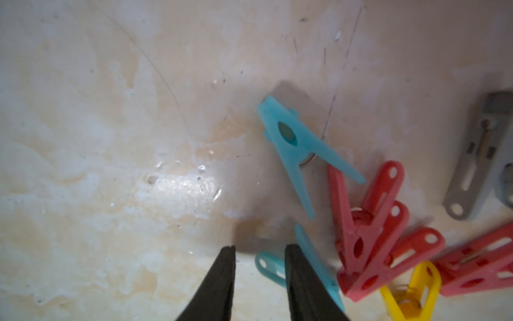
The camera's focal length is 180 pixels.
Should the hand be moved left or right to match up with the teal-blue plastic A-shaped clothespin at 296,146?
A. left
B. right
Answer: B
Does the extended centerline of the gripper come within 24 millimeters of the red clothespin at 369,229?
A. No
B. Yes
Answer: A
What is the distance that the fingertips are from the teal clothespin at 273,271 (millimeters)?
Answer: 18 millimeters.
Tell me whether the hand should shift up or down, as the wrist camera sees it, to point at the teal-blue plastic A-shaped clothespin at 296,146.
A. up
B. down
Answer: A
